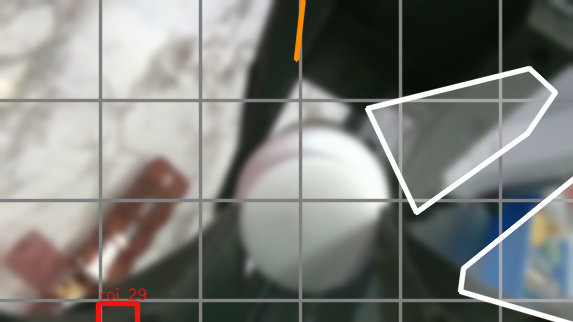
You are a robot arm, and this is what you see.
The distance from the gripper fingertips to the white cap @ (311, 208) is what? 2.0 centimetres.
